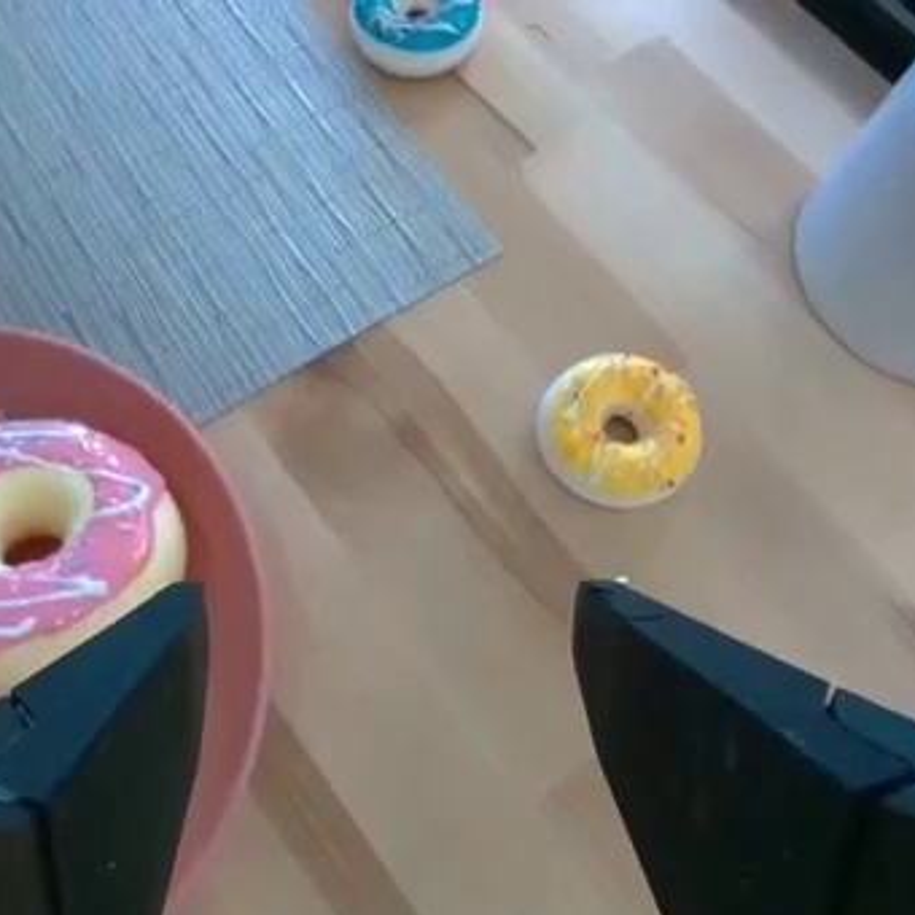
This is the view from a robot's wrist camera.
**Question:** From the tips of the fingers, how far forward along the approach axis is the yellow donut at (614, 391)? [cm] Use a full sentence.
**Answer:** Looking down the gripper's axis, the fingertips are behind the yellow donut at (614, 391) by 16.7 centimeters.

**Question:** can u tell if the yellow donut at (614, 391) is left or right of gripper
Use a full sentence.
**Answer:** To bring the tool in line with the yellow donut at (614, 391), nudge it right.

